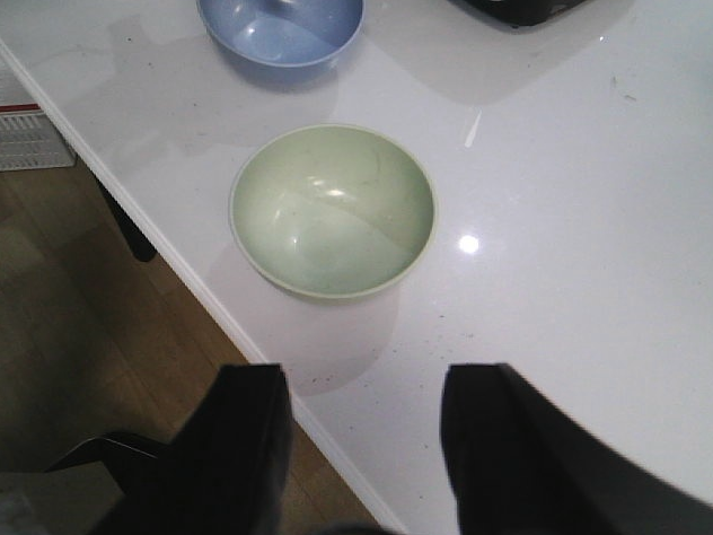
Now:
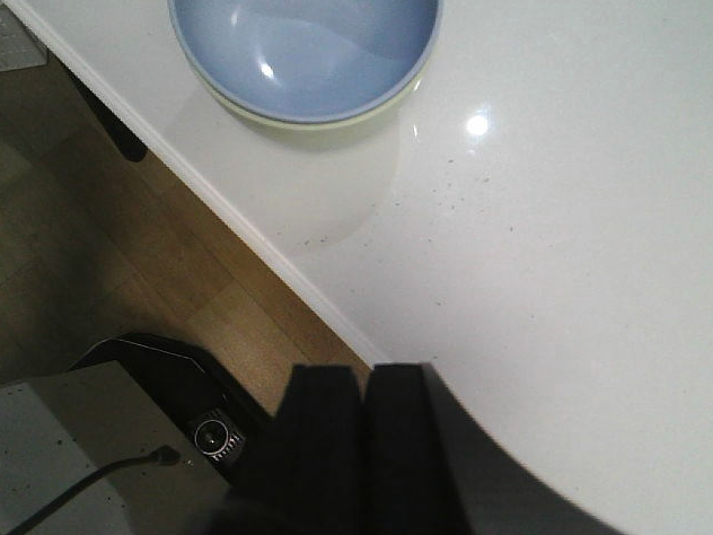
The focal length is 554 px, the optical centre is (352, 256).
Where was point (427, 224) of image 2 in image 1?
[419, 371]
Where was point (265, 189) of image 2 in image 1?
[282, 329]
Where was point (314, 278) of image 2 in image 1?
[318, 414]
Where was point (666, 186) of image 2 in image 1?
[624, 354]
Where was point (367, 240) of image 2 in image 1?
[367, 383]
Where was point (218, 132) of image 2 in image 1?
[246, 277]
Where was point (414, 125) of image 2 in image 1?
[411, 288]
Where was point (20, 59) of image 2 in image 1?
[51, 160]
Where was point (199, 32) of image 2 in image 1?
[244, 204]
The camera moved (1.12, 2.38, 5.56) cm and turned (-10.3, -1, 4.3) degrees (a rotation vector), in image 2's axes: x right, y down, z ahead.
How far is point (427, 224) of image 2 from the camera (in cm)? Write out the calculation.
Match in image 1: (419, 371)
Lens distortion: small
Without the rotation = (419, 371) rotated by (10.3, 1, -4.3) degrees = (432, 264)
Parallax in y = 264 - 224 = 40 px
Pixels from centre = 264 - 256 = 8 px
Depth = (focal length * move down - pixels from centre * move ahead) / parallax = (554 * 2.38 - 8 * 5.56) / 40 = (1318.52 - 44.48) / 40 = 1274.04 / 40 = 31.9 cm
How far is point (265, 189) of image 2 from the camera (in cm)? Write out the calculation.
Match in image 1: (282, 329)
Lens distortion: small
Without the rotation = (282, 329) rotated by (10.3, 1, -4.3) degrees = (294, 234)
Parallax in y = 234 - 189 = 45 px
Pixels from centre = 234 - 256 = -22 px
Depth = (focal length * move down - pixels from centre * move ahead) / parallax = (554 * 2.38 - (-22) * 5.56) / 45 = (1318.52 - (-122.32)) / 45 = 1440.84 / 45 = 32.0 cm
